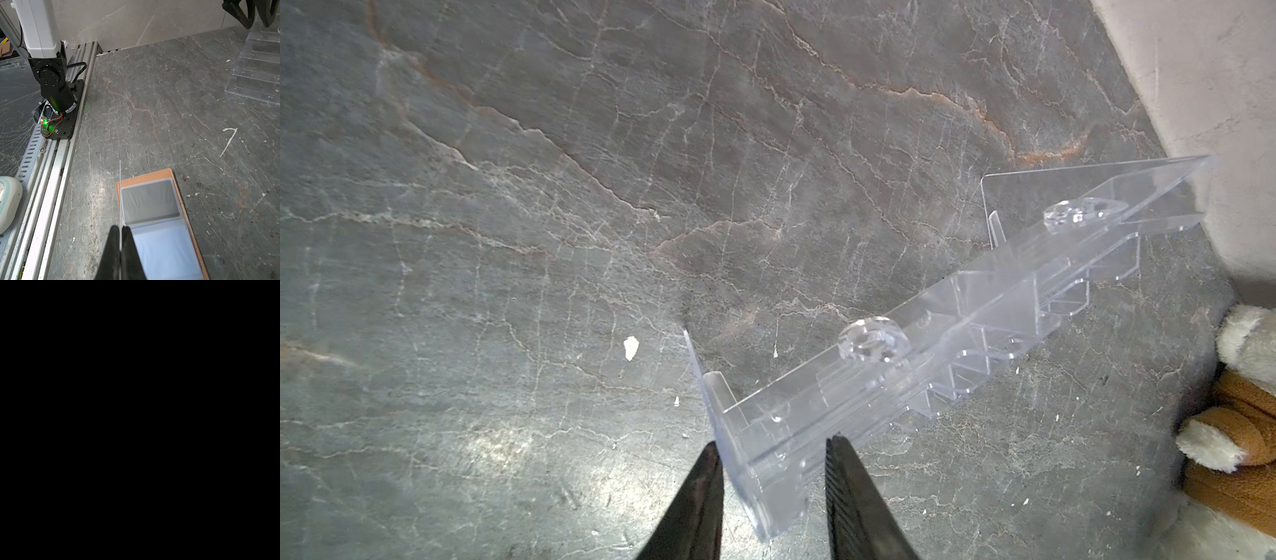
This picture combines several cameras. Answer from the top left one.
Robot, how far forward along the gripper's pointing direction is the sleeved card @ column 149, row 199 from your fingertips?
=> roughly 131 millimeters
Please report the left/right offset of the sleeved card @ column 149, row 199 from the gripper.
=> right 50 millimeters
